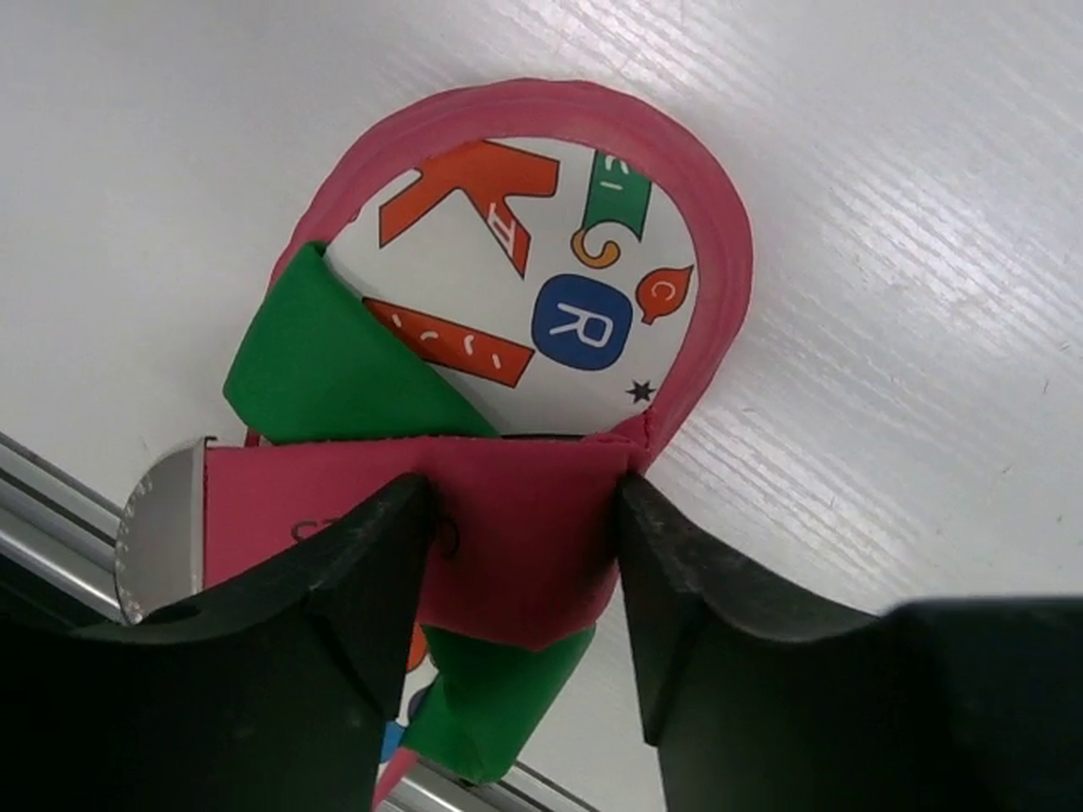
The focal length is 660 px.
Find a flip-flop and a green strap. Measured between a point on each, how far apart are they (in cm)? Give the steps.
Flip-flop: pixel (505, 305), depth: about 14.9 cm
Green strap: pixel (491, 694), depth: about 15.7 cm
Offset across the image: about 9.1 cm
Depth offset = 15.7 - 14.9 = 0.8 cm
Distance = sqrt(offset across the image^2 + depth offset^2) = sqrt(9.1^2 + 0.8^2) = 9.1 cm
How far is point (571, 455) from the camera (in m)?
0.134
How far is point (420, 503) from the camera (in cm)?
13.8
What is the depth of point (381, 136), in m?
0.151
